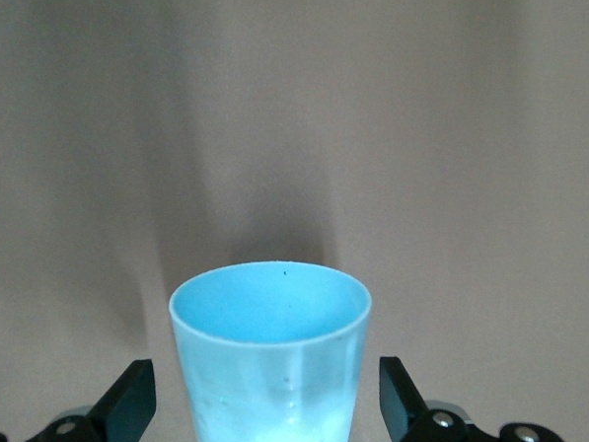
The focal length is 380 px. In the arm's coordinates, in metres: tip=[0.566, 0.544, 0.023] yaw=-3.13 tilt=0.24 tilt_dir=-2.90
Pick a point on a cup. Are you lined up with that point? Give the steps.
Cup: pixel (268, 332)
Spot straight below the gripper: (267, 365)
Error right in the picture ≈ 0.003 m
Error up in the picture ≈ 0.011 m
Picture right, in the arm's axes = (cos(yaw), sin(yaw)) = (cos(-3.13), sin(-3.13)) = (-1.000, -0.012)
Picture up, in the arm's axes = (-sin(yaw), cos(yaw)) = (0.012, -1.000)
Move = error right * picture right + error up * picture up = 0.003 * (-1.000, -0.012) + 0.011 * (0.012, -1.000) = (-0.003, -0.011) m
New position = tip + move = (0.566, 0.544) + (-0.003, -0.011) = (0.563, 0.533) m
Length of the move = sqrt((-0.003)^2 + (-0.011)^2) = 0.011 m
Lined up (within 0.02 m)? 0.011 < 0.02, so yes
